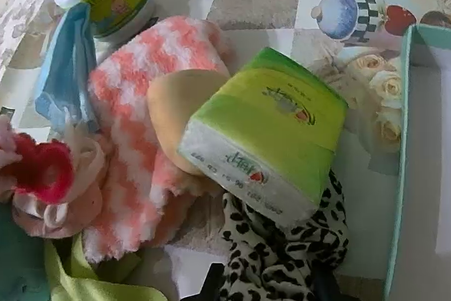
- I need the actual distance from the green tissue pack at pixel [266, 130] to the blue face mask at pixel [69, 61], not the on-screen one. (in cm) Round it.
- 13 cm
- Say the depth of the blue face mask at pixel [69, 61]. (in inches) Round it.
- 5 in
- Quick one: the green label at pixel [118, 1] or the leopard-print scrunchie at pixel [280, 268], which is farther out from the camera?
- The green label
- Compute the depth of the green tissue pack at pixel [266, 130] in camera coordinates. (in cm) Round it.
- 9 cm
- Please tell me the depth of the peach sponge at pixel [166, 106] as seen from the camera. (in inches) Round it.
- 4 in
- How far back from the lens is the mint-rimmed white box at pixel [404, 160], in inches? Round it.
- 4 in
